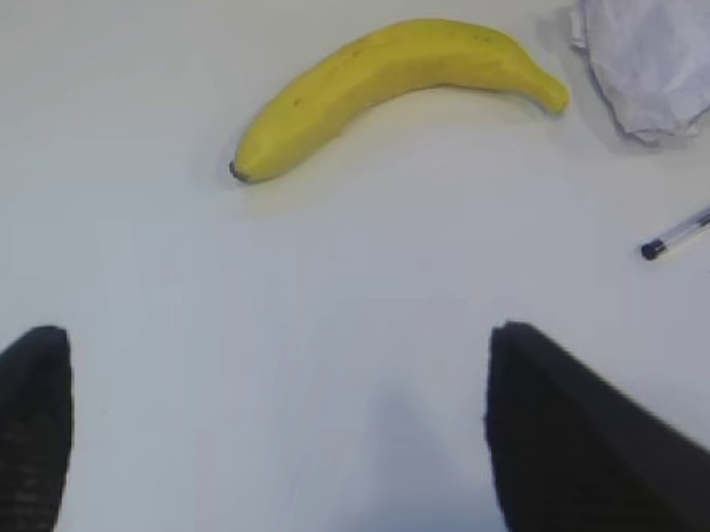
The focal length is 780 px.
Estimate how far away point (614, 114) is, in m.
0.466
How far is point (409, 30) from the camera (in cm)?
46.1
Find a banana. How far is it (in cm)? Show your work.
Position in the image: (411, 56)
Opposite edges: (256, 118), (528, 56)
Size in pixels = sqrt((528 - 256)^2 + (118 - 56)^2) = 279 px
Real size: about 16.7 cm
Depth = focal length * real size / size in pixels = 780 * 16.7 / 279 = 46.7 cm
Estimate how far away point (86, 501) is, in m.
0.332
